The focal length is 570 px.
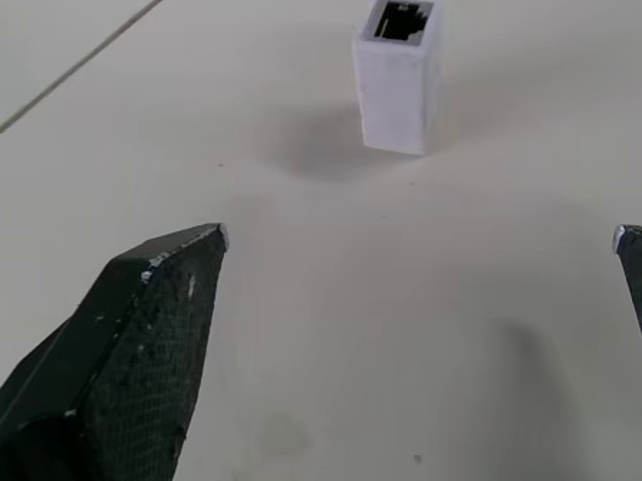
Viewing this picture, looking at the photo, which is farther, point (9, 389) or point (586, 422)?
point (586, 422)

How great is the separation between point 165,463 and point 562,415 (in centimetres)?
7.1

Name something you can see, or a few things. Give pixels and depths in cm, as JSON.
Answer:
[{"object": "upright coupler", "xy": [397, 73], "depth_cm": 12.2}]

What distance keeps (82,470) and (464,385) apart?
0.071m

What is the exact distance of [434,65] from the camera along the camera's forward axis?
0.434 feet

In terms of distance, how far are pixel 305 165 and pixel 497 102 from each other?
0.055m

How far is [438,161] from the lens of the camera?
0.142 m

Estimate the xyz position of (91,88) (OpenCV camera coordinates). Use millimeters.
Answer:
(-70, -47, 176)

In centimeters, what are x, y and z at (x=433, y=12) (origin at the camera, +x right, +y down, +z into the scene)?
(2.5, -5.1, 12.1)

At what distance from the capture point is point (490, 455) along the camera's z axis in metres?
0.103

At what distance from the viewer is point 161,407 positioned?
79mm

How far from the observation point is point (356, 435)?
0.107 m

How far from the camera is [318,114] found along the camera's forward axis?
156mm

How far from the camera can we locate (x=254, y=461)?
10.6 cm

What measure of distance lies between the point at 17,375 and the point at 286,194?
0.084 meters

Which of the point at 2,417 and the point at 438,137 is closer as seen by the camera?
the point at 2,417

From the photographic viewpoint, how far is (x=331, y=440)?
0.107m
